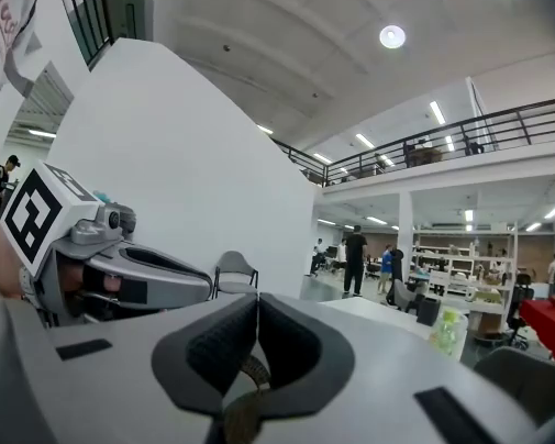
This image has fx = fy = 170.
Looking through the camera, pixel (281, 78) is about 445 centimetres away.
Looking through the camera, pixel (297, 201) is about 265 centimetres away.
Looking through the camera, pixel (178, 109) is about 168 centimetres away.
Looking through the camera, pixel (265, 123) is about 673 centimetres away.
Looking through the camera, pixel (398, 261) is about 242 centimetres away.
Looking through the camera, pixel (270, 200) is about 239 centimetres away.
